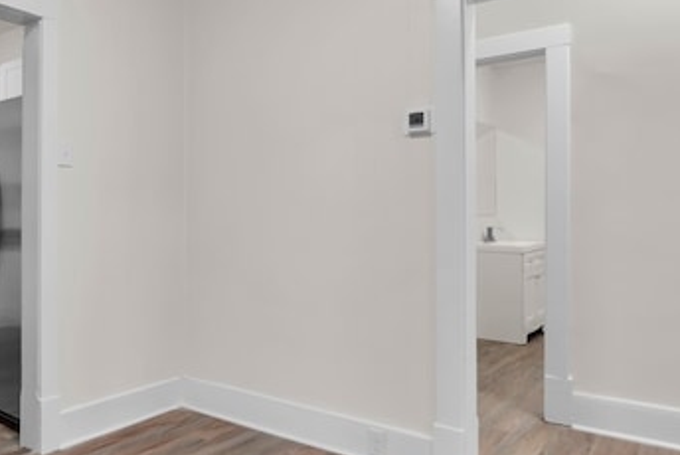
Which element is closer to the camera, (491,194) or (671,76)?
(671,76)

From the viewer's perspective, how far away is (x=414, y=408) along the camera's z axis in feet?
9.81

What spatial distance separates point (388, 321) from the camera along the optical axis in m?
3.07

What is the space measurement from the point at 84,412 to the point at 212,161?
62.2 inches

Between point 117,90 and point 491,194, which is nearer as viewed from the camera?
point 117,90

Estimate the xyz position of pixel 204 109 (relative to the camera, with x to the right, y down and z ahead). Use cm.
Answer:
(-83, -72, 366)

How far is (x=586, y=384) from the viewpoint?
3.76 metres

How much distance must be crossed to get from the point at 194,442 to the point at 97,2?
2395 mm

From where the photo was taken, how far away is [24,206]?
2937 mm

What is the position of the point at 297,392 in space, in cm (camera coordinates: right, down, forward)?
(-25, 88, 335)

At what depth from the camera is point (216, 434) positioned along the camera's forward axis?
130 inches

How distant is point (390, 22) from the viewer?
3.00 metres

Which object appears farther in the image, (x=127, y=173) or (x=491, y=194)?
(x=491, y=194)

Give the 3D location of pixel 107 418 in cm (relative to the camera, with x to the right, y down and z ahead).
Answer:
(-126, 103, 322)

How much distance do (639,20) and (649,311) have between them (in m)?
1.55

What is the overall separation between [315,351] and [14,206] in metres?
1.80

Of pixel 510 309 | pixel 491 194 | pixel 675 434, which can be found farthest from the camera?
pixel 491 194

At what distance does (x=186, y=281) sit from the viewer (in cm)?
377

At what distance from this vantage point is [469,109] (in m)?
2.86

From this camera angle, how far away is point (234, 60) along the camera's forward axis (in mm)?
3536

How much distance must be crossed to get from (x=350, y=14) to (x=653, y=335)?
229cm

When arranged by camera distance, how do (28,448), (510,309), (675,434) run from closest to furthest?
1. (28,448)
2. (675,434)
3. (510,309)

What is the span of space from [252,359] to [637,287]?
2.10m
